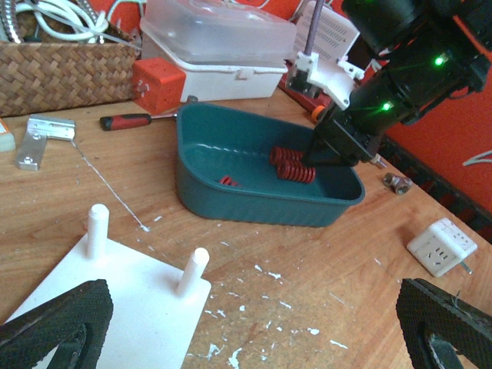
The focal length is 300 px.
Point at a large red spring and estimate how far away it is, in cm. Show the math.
Location: (289, 169)
Edge pixels: (277, 168), (314, 174)
Span in pixels = sqrt((314 - 277)^2 + (174 - 168)^2) = 37 px
Physical span ≈ 5.7 cm
Distance from the camera = focal length * physical span / span in pixels = 300 * 5.7 / 37 = 46.2 cm
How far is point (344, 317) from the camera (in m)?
0.314
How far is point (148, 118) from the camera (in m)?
0.419
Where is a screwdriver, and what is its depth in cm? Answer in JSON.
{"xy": [127, 121], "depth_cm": 39.5}
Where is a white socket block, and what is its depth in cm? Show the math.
Location: (443, 246)
Edge pixels: (421, 263), (460, 231)
Span in pixels = sqrt((460 - 421)^2 + (263 - 231)^2) = 50 px
Physical span ≈ 7.1 cm
Distance from the camera = focal length * physical span / span in pixels = 300 * 7.1 / 50 = 42.6 cm
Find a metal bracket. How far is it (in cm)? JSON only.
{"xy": [43, 127], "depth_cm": 33.5}
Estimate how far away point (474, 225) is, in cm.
60.5
